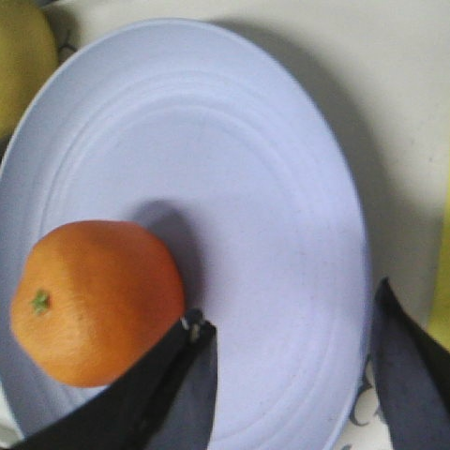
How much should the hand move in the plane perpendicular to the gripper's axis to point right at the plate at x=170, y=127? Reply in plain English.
You point straight at the plate after moving 2.3 inches to the left and 1.2 inches up.
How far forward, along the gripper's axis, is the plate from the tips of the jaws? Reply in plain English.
Projected onto the approach axis, the distance from the fingertips to the plate comes to 5.2 inches.
